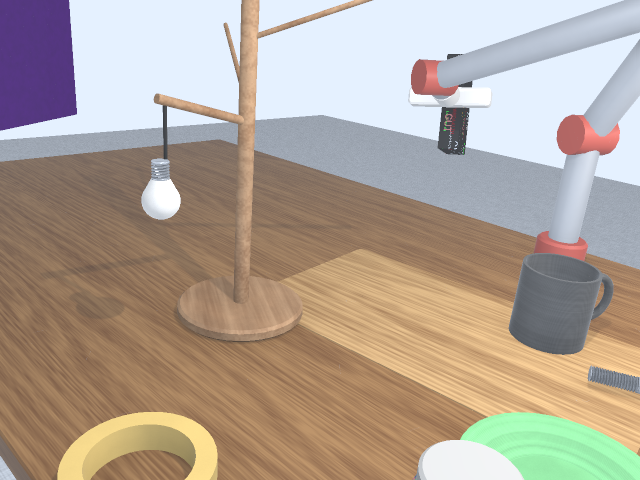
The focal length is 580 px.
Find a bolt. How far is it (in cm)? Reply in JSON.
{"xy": [614, 379], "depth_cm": 55.8}
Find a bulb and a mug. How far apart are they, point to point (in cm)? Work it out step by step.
Bulb: at (160, 192), depth ≈ 52.4 cm
Mug: at (557, 302), depth ≈ 61.1 cm
Offset in the image plane ≈ 41.0 cm
Depth offset = 61.1 − 52.4 = 8.7 cm
Total distance = √(offset in the image plane² + depth offset²) = √(41.0² + 8.7²) = 41.9 cm
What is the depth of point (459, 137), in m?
1.156
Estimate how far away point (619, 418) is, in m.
0.530
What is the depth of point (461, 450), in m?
0.321
